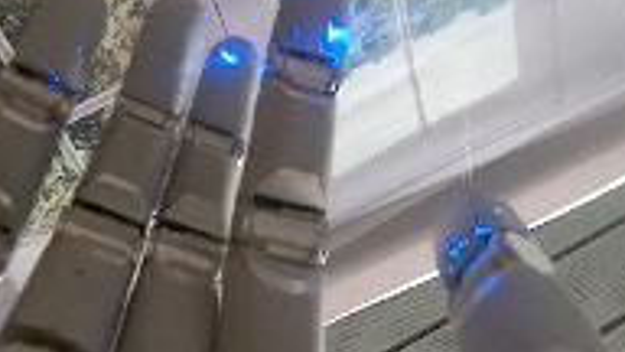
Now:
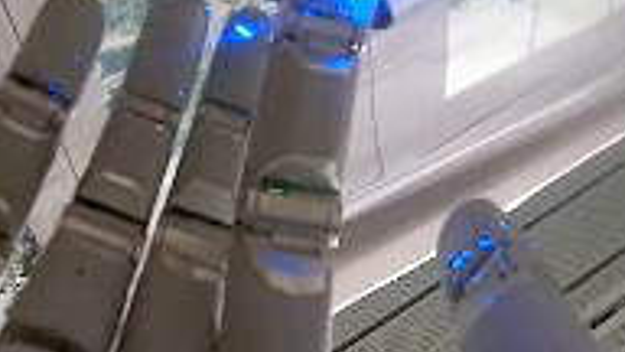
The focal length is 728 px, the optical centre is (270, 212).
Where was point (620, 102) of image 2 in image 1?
out of view
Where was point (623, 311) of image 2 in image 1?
out of view
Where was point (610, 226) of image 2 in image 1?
out of view
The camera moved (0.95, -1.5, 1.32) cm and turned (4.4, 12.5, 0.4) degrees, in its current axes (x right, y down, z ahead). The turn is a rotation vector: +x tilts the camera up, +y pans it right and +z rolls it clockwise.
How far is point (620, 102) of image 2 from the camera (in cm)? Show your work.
Match in image 1: out of view, so can't triangulate
Depth ≈ 102.9 cm
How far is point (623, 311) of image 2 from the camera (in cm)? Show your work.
Match in image 1: out of view, so can't triangulate
Depth ≈ 162.9 cm
